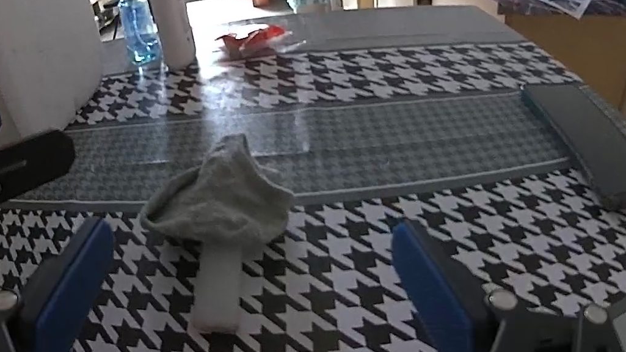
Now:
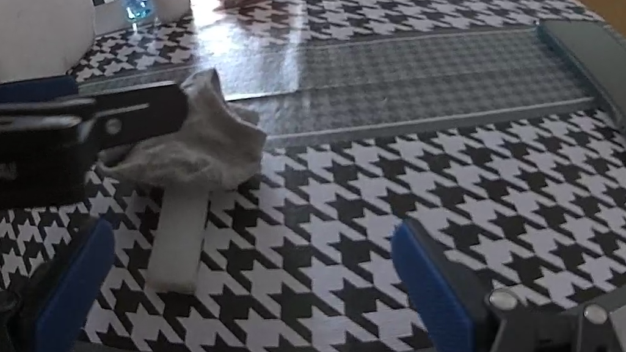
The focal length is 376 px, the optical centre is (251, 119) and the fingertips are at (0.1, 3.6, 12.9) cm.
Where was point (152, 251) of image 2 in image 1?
[195, 297]
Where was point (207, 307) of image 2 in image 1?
[248, 344]
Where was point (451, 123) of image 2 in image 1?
[445, 184]
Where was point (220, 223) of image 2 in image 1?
[252, 272]
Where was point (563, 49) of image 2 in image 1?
[543, 112]
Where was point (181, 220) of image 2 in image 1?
[219, 270]
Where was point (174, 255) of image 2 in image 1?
[214, 301]
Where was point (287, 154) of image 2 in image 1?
[306, 211]
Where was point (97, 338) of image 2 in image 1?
out of view
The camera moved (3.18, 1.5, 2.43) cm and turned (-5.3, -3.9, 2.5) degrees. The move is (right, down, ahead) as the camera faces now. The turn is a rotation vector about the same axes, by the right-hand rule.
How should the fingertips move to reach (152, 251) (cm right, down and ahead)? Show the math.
In image 1: (195, 297)
Lens distortion: noticeable, but triangulation still works here
Without the rotation = (195, 297) rotated by (5.3, 3.9, -2.5) degrees = (229, 257)
Disparity in x = 229 - 152 = 77 px
Pixels from centre = 229 - 251 = -22 px
Depth = (focal length × move right - pixels from centre × move ahead) / disparity = (376 × 3.18 - (-22) × 2.43) / 77 = (1195.68 - (-53.46)) / 77 = 1249.14 / 77 = 16.2 cm
Right of the camera ≈ -4.6 cm
Down from the camera ≈ 6.1 cm
Offset = (right, down, depth) - fingertips = (-4.6, 6.1, 16.2) - (0.1, 3.6, 12.9) = (-4.7, 2.5, 3.3) cm
Would closing now pinch that exact spot? no
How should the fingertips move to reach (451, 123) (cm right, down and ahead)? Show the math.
In image 1: (445, 184)
Lens distortion: too large to triangulate
Estimated depth ≈ 19.2 cm
Right of the camera ≈ 11.4 cm
Down from the camera ≈ 0.2 cm
Offset = (right, down, depth) - fingertips = (11.4, 0.2, 19.2) - (0.1, 3.6, 12.9) = (11.3, -3.4, 6.3) cm
Would closing now pinch that exact spot? no
